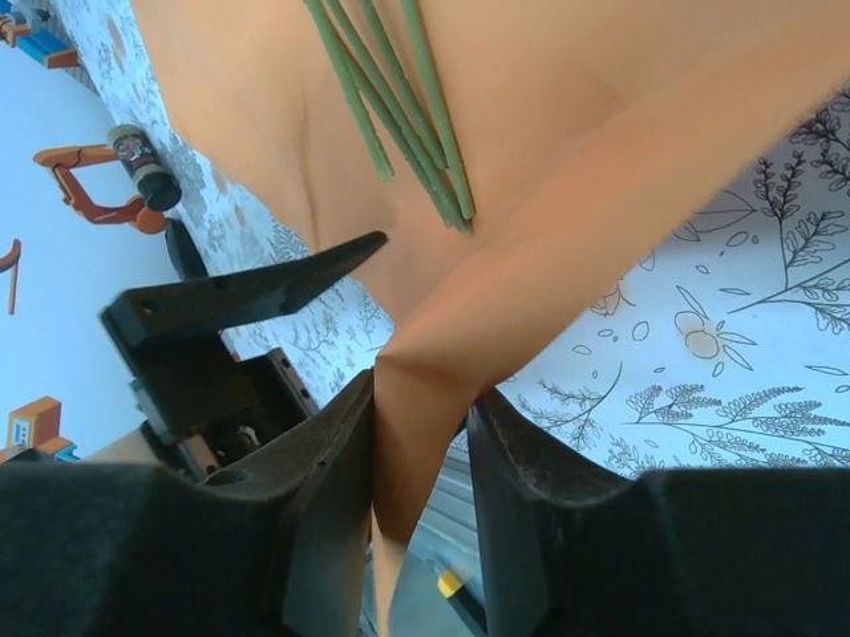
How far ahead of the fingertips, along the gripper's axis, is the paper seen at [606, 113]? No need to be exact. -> About 0.06 m along the axis.
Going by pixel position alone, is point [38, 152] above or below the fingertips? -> In the 2D image, point [38, 152] is above the fingertips.
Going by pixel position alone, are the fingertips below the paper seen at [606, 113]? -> Yes.
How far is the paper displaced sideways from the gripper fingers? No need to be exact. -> Something like 0.05 m to the right.
